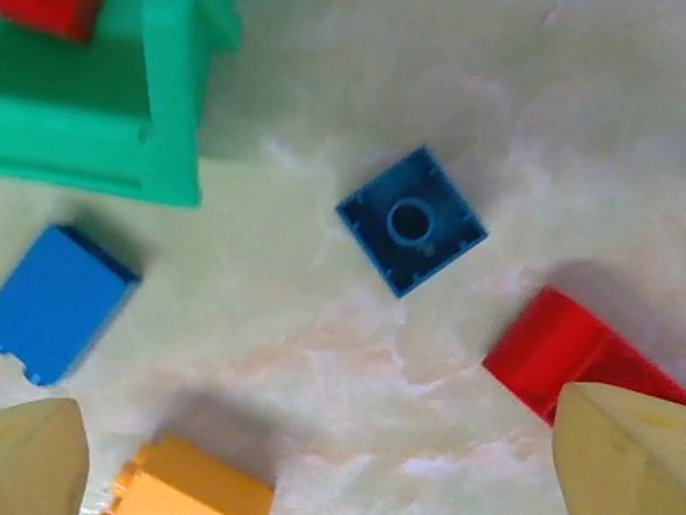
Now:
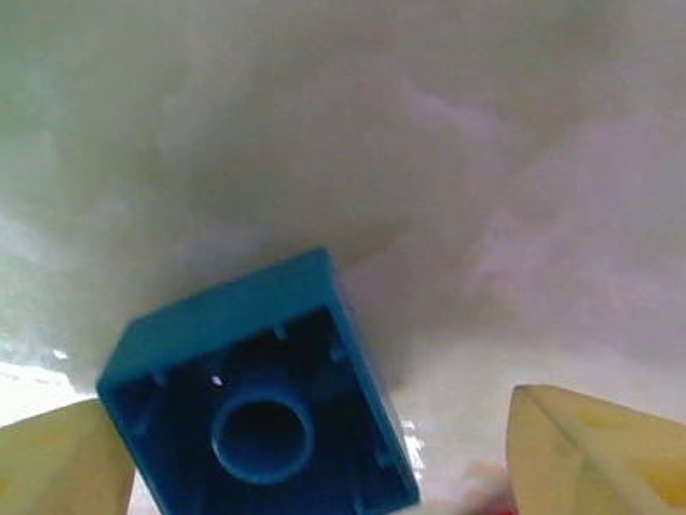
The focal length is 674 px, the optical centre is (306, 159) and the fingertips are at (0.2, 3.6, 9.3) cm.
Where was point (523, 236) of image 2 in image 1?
[530, 140]
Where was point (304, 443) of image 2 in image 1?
[429, 224]
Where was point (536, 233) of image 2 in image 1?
[535, 137]
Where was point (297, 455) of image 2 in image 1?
[426, 230]
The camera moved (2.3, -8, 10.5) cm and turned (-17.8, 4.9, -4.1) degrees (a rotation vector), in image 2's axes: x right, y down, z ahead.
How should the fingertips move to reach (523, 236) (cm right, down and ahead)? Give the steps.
Same point in image 1: (530, 140)
Lens distortion: small
With the camera's turn undone = (530, 140) rotated by (17.8, -4.9, 4.1) degrees = (486, -60)
Parallax in y = -60 − 236 = -296 px
Pixels from centre = -60 − 159 = -219 px
Depth = (focal length × move down − pixels from centre × move ahead) ÷ parallax = (674 × (-8) − (-219) × 10.5) ÷ (-296) = (-5392 − (-2299.5)) ÷ (-296) = -3092.5 ÷ (-296) = 10.4 cm
Right of the camera = (x − centre x) × depth ÷ focal length = (523 − 306) × 10.4 ÷ 674 = 3.3 cm
Down from the camera = (y − centre y) × depth ÷ focal length = (236 − 159) × 10.4 ÷ 674 = 1.2 cm
From the fingertips = (right, down, depth) − fingertips = (3.3, 1.2, 10.4) − (0.2, 3.6, 9.3) = (3.1, -2.4, 1.1) cm
Between the fingers? no
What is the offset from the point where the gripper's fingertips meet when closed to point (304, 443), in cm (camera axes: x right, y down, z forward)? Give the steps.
Same point in image 1: (429, 224)
Lens distortion: small
With the camera's turn undone = (429, 224) rotated by (17.8, -4.9, 4.1) degrees = (374, 19)
Parallax in y = 19 − 443 = -424 px
Pixels from centre = 19 − 159 = -140 px
Depth = (focal length × move down − pixels from centre × move ahead) ÷ parallax = (674 × (-8) − (-140) × 10.5) ÷ (-424) = (-5392 − (-1470)) ÷ (-424) = -3922 ÷ (-424) = 9.2 cm
Right of the camera = (x − centre x) × depth ÷ focal length = (304 − 306) × 9.2 ÷ 674 = 0.0 cm
Down from the camera = (y − centre y) × depth ÷ focal length = (443 − 159) × 9.2 ÷ 674 = 3.9 cm
From the fingertips = (right, down, depth) − fingertips = (0.0, 3.9, 9.2) − (0.2, 3.6, 9.3) = (-0.2, 0.3, -0.1) cm
Between the fingers? yes
